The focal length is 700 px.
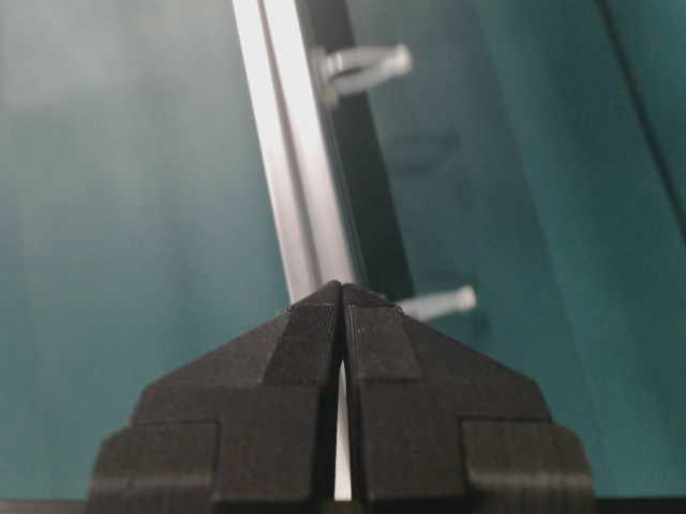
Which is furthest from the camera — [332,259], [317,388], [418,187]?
[418,187]

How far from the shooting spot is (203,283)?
0.361 metres

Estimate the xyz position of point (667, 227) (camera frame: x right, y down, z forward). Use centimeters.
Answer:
(15.4, -1.9, 32.7)

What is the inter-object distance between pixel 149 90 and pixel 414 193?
0.159 meters

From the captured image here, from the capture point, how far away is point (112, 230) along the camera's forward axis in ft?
1.221

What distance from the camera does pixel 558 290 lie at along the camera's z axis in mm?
332

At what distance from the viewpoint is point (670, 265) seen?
324 millimetres

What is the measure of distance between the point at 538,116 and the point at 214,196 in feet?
0.560

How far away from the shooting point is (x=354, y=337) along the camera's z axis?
117mm

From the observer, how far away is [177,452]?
3.10 inches

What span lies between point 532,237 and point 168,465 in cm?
28.7

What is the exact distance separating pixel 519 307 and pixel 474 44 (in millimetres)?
139

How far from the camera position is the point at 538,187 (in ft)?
1.121

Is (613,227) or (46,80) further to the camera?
(46,80)

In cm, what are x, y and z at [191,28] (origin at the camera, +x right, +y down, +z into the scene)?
(-8.2, -13.3, 38.8)

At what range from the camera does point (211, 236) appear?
0.365 meters

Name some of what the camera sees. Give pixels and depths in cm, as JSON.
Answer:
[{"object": "peg", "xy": [364, 63], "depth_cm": 36.2}, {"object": "rail", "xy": [292, 162], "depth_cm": 30.8}]

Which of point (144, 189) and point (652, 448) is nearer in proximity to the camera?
point (652, 448)
